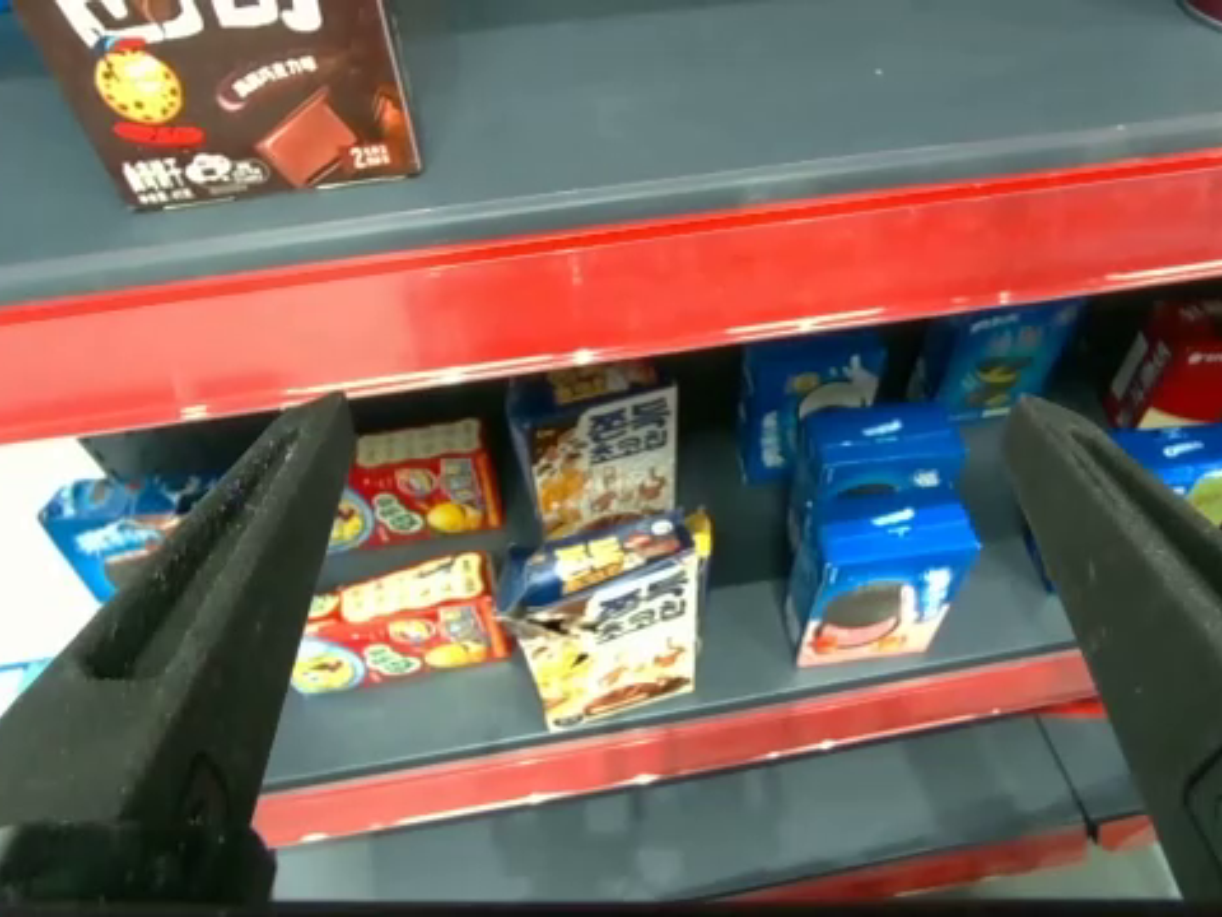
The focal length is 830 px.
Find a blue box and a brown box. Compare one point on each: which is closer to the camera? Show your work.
Blue box: at (808, 373), depth ~ 57.9 cm
Brown box: at (238, 98), depth ~ 22.0 cm
Compare the depths: 22.0 < 57.9
Answer: brown box
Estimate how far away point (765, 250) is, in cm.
23.9
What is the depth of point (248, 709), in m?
0.090
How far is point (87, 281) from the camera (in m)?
0.221
